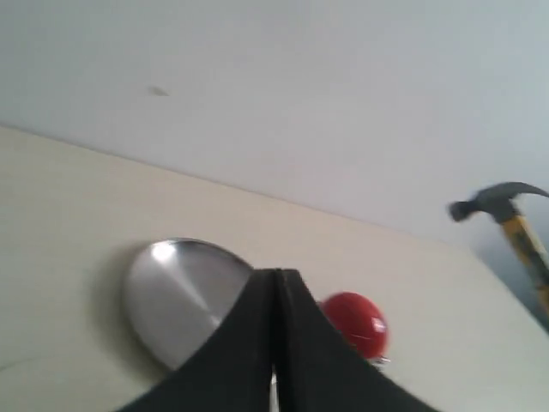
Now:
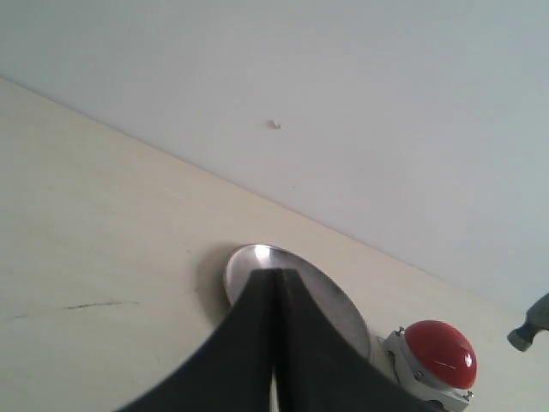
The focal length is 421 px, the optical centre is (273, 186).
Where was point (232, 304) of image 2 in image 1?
[137, 330]
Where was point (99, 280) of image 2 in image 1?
out of view
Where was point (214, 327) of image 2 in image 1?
[119, 362]
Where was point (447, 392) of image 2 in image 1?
hidden
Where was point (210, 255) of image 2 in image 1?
[111, 268]
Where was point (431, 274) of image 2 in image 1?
[350, 217]
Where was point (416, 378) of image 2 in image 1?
hidden
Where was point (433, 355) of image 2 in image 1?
[348, 330]
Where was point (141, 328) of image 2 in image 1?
[31, 394]
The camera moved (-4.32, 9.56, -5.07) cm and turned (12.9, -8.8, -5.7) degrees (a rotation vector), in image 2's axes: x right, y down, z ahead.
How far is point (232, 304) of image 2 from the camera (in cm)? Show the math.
Match in image 1: (137, 330)
Lens distortion: small
Corrected for the turn = (137, 330) rotated by (-12.9, 8.8, 5.7) degrees = (176, 425)
Parallax in y = 425 - 304 = 121 px
Pixels from centre = 425 - 186 = 239 px
Depth = (focal length · move down - pixels from centre · move ahead) / parallax = (421 · 9.56 - 239 · (-5.07)) / 121 = (4024.76 - (-1211.73)) / 121 = 5236.49 / 121 = 43.3 cm
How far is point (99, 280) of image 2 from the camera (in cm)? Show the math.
Match in image 1: out of view, so can't triangulate
Depth by eye ≈ 38.7 cm
